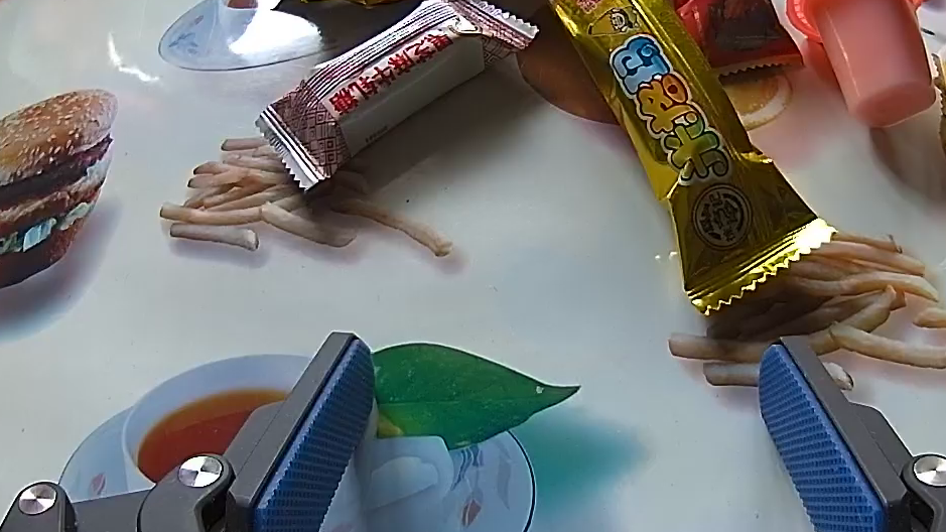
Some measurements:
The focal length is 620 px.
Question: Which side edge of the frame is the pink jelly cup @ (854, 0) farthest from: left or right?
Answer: Left

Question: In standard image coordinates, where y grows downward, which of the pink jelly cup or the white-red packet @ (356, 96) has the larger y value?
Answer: The white-red packet

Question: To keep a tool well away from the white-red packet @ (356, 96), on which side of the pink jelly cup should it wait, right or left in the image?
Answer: Right

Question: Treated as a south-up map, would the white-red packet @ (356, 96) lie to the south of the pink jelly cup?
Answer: No

